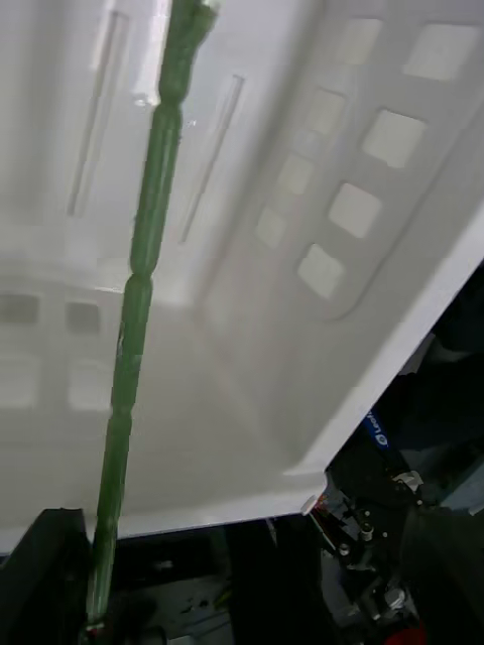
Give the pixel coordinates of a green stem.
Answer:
(141, 262)

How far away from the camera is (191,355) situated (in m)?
0.187

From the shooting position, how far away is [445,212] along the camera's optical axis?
4.72 inches

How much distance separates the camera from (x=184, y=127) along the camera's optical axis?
0.528 feet

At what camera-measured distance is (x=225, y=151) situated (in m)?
0.172

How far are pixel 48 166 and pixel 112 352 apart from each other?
0.077 meters

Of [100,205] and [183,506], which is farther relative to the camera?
[100,205]

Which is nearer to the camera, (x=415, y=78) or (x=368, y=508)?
(x=415, y=78)

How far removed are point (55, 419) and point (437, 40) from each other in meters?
0.174

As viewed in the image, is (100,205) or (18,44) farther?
(100,205)

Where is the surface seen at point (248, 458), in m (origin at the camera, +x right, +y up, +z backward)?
(0.005, -0.053, -0.155)

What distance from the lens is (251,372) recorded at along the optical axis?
177 millimetres

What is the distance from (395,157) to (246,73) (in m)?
0.071

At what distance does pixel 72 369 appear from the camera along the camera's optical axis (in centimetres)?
15.1

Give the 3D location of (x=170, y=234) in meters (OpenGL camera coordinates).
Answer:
(-0.031, 0.042, -0.185)

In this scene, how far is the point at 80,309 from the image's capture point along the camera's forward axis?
17.6 cm

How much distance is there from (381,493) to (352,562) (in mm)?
146

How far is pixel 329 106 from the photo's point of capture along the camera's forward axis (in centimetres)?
15.6
